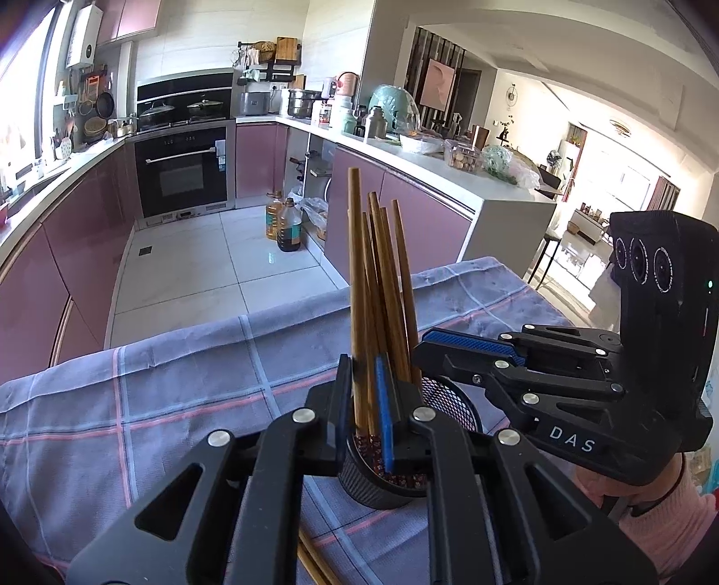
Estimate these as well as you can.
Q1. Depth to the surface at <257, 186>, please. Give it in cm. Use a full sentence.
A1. The distance between the lens and the surface at <257, 186> is 211.8 centimetres.

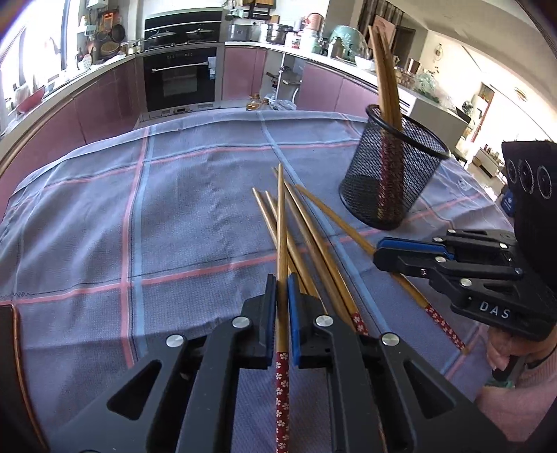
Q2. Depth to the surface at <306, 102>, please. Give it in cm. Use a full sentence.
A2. The distance between the lens and the surface at <306, 102> is 122.0 centimetres.

